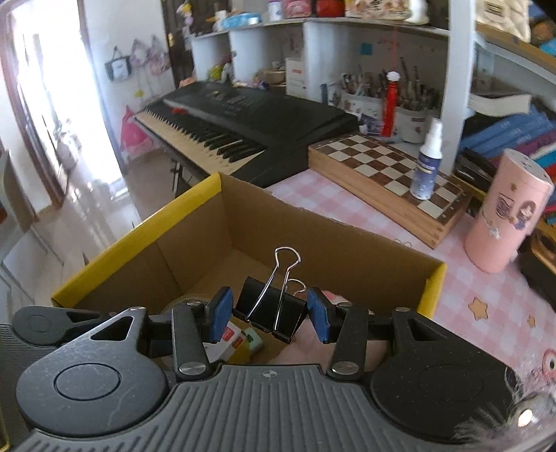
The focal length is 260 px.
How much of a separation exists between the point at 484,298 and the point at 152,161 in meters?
2.614

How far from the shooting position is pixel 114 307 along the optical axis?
0.213 m

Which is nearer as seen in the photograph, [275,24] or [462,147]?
[462,147]

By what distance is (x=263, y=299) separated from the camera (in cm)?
13.8

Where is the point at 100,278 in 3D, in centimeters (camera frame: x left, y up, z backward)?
(14.6, -4.1, -19.1)

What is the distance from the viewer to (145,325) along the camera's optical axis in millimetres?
77

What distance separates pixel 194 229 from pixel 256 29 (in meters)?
0.926

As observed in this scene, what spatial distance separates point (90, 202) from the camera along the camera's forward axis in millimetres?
1936

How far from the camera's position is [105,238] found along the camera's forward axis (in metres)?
1.569

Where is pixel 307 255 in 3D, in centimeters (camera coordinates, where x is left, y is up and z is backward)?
(-3.8, -2.3, -24.9)

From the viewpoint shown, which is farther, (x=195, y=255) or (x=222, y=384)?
(x=195, y=255)

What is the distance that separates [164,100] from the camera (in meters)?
0.981

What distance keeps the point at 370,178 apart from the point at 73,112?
116.51 inches

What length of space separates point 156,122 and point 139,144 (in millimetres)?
1584

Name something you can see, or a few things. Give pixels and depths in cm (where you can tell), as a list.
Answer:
- chessboard (389,174): 37.7 cm
- keyboard (236,118): 63.4 cm
- desk (480,303): 24.2 cm
- black clip (271,311): 13.4 cm
- pink canister (504,216)
- spray bottle (427,163): 28.7 cm

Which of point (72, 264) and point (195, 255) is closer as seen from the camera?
point (195, 255)

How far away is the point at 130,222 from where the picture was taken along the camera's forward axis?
166.9 centimetres

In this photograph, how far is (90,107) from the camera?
1774 mm
